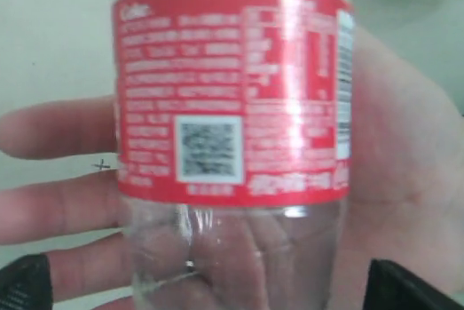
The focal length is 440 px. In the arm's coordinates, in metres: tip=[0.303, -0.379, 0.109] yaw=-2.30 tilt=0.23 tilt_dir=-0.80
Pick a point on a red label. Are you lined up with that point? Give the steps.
Red label: at (228, 95)
Going straight down, the gripper lands at: (214, 289)
Error right in the picture ≈ 0.001 m
Error up in the picture ≈ 0.051 m
Picture right, in the arm's axes = (cos(yaw), sin(yaw)) = (cos(-2.30), sin(-2.30)) = (-0.666, -0.746)
Picture up, in the arm's axes = (-sin(yaw), cos(yaw)) = (0.746, -0.666)
Move = error right * picture right + error up * picture up = 0.001 * (-0.666, -0.746) + 0.051 * (0.746, -0.666) = (0.037, -0.035) m
Goal = tip + move = (0.303, -0.379) + (0.037, -0.035) = (0.340, -0.414) m
Distance to move = sqrt(0.037^2 + (-0.035)^2) = 0.051 m
Lined up (within 0.02 m)? 0.051 >= 0.02, so no
